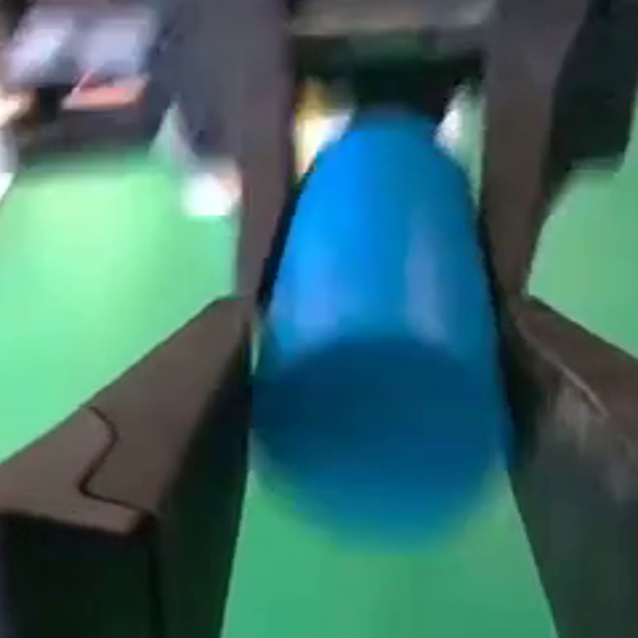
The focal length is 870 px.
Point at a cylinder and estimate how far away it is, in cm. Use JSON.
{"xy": [360, 317], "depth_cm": 8.9}
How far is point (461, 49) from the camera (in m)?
0.18
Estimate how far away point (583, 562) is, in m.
0.08
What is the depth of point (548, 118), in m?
0.14
